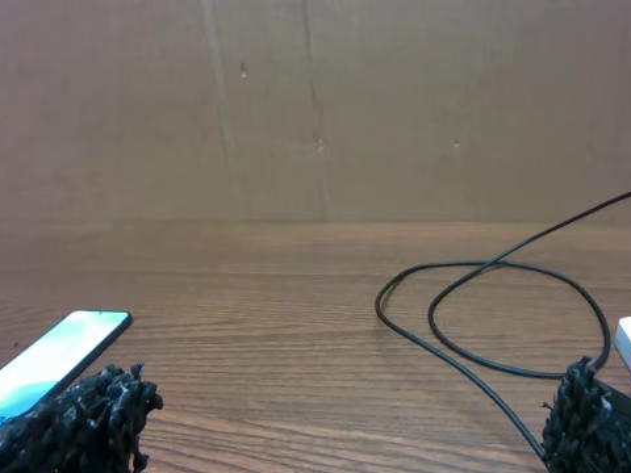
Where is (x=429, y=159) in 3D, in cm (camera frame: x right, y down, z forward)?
(15.8, -10.6, 57.8)

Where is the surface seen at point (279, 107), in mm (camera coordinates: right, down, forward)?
(-50, -183, 608)

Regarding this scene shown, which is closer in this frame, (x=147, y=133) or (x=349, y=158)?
(x=349, y=158)

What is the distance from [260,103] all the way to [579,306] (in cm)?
47.5

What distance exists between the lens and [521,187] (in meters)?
0.558

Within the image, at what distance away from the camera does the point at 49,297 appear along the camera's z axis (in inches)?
21.41

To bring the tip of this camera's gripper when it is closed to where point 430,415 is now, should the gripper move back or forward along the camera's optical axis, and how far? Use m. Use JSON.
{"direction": "forward", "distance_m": 0.211}

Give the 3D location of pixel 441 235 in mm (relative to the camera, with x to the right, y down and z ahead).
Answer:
(171, -1, 566)

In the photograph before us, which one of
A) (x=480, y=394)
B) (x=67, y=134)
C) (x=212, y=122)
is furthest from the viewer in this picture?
(x=67, y=134)

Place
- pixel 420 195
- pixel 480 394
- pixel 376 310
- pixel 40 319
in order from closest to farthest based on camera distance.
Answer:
pixel 480 394 < pixel 376 310 < pixel 40 319 < pixel 420 195

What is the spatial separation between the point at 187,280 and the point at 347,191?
255 millimetres

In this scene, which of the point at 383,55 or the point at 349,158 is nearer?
the point at 383,55

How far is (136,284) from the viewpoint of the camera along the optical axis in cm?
54.8

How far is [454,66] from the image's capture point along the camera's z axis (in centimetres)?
52.3

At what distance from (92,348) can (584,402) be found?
439mm

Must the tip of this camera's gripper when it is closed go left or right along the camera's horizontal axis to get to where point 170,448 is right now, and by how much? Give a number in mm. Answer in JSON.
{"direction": "left", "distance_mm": 111}

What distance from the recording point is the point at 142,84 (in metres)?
0.651

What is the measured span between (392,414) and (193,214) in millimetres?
510

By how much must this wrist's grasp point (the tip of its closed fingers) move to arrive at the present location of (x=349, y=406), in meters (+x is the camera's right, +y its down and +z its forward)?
(0.018, 0.095, 0.230)

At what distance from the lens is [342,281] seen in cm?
49.2

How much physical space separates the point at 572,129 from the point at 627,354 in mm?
320

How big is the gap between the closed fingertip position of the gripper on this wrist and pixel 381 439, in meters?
0.230

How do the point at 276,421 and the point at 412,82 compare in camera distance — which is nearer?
the point at 276,421

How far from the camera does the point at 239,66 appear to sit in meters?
0.600

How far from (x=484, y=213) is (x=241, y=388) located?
40.9cm

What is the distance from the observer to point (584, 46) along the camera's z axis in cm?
47.4

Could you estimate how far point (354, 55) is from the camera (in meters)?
0.552
